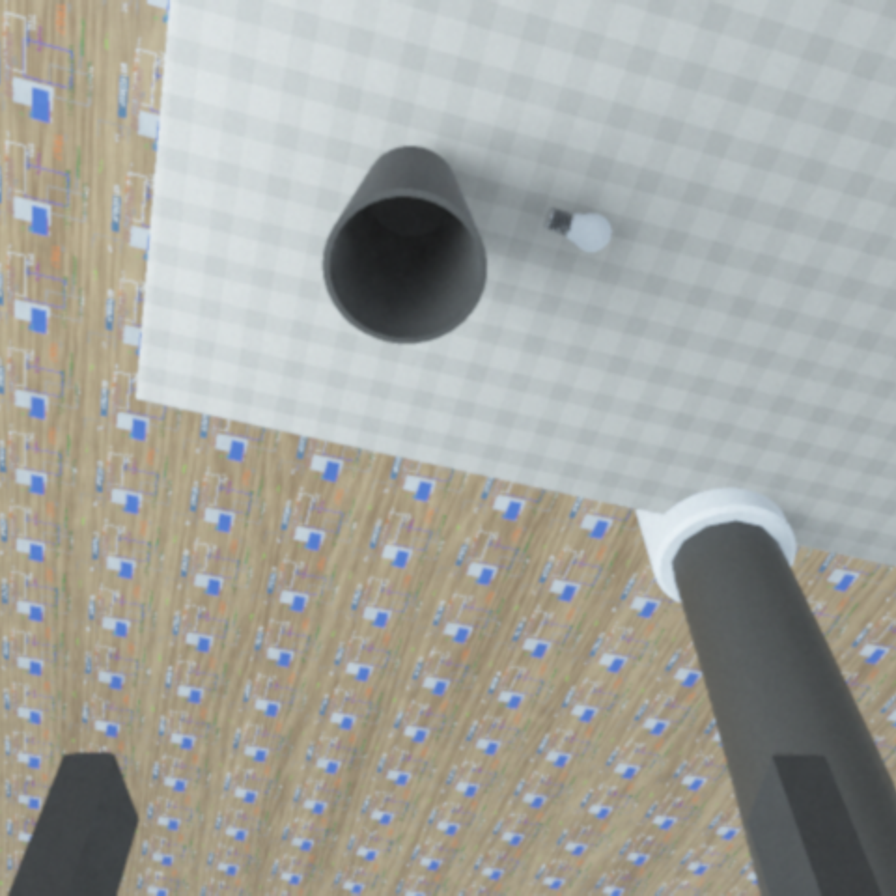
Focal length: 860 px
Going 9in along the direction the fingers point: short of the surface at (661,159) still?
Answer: yes
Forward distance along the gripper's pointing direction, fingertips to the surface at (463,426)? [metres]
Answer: Around 0.362m to go.
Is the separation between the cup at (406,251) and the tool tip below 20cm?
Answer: no
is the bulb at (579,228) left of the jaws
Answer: no
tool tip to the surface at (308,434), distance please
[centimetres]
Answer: Looks like 42.1cm.
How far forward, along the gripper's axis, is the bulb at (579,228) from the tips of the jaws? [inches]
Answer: 13.8in ahead.
